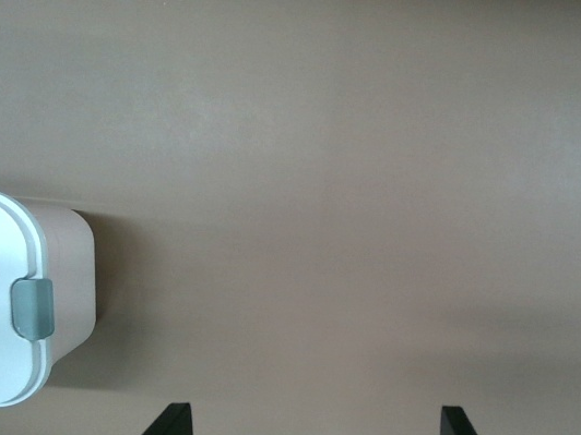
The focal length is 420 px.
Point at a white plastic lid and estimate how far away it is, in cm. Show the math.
Position in the image: (24, 288)
Opposite edges: (25, 208), (25, 398)
Size in the image = 398 - 208 = 190 px
True size: about 20.8 cm
Distance from the camera = focal length * true size / size in the image = 420 * 20.8 / 190 = 46.0 cm
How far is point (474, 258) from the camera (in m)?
0.583
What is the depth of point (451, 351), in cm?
60.6
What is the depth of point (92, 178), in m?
0.565
